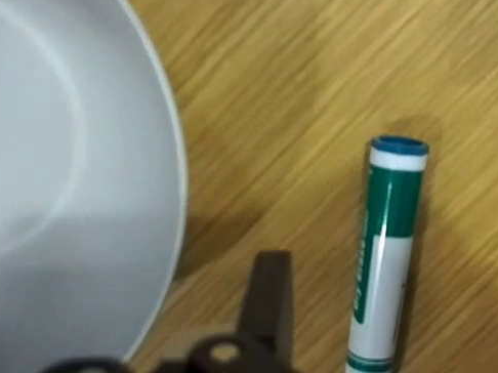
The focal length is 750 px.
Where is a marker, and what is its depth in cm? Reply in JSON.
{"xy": [398, 155], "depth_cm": 24.5}
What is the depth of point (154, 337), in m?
0.268
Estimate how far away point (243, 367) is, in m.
0.112
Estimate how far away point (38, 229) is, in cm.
24.3
